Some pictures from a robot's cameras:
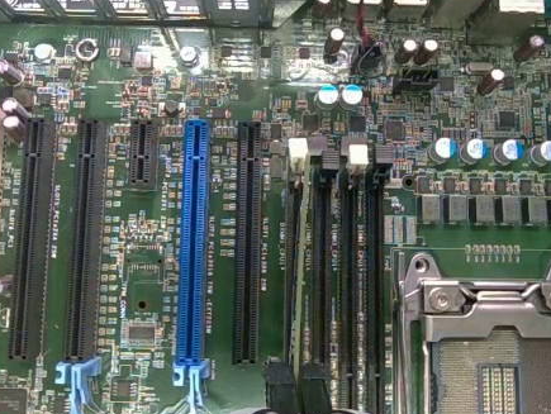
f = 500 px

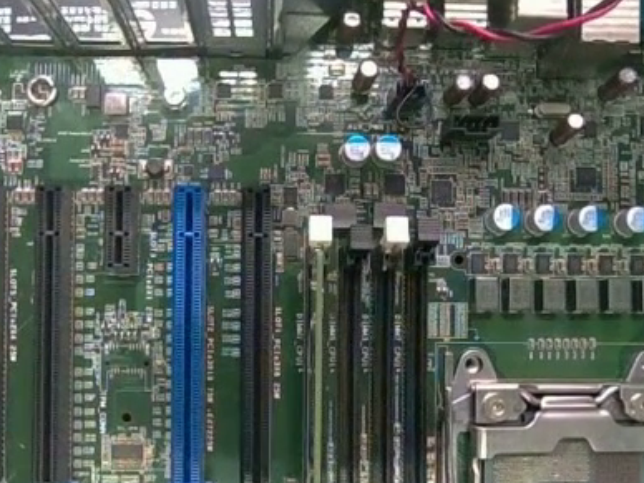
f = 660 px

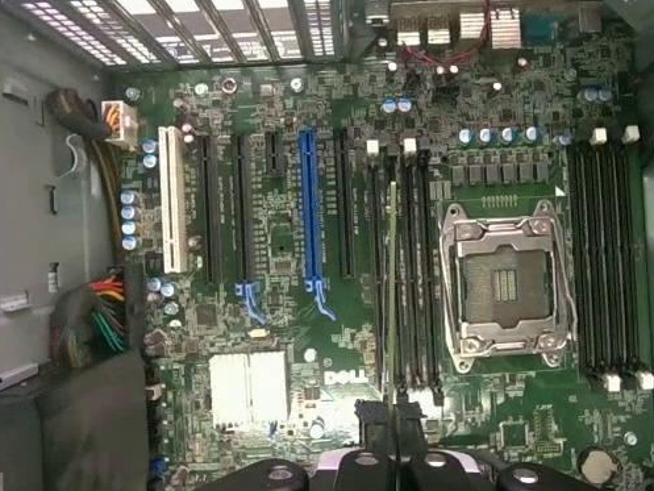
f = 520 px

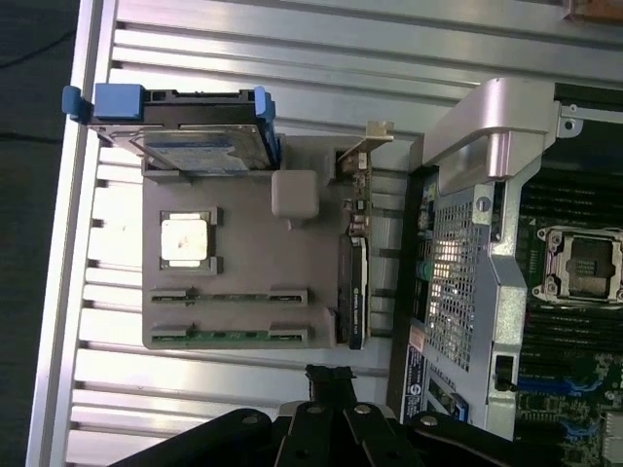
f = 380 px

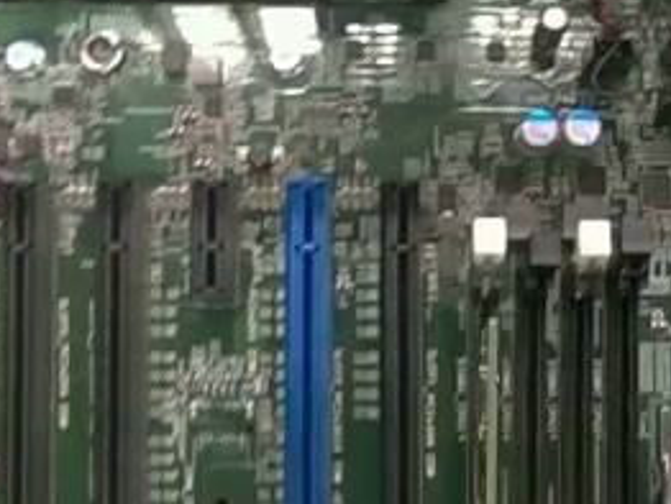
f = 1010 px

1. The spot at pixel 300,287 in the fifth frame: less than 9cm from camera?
no
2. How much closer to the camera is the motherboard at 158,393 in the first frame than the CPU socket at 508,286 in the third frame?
12.4cm
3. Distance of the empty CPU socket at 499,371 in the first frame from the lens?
18.7cm
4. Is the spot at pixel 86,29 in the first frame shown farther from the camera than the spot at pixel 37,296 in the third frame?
no
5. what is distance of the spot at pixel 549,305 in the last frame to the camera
22.0cm
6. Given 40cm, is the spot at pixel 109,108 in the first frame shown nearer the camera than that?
yes
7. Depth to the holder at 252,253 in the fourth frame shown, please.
37.2cm
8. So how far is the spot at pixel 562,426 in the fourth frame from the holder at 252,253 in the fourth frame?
34.1cm
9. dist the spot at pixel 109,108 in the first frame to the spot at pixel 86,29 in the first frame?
3.5cm
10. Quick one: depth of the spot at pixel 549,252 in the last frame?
20.5cm
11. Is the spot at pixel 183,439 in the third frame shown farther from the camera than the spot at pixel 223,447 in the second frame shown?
yes
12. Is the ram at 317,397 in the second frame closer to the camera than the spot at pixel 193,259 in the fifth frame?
yes
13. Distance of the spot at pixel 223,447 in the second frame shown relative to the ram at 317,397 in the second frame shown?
3.3cm
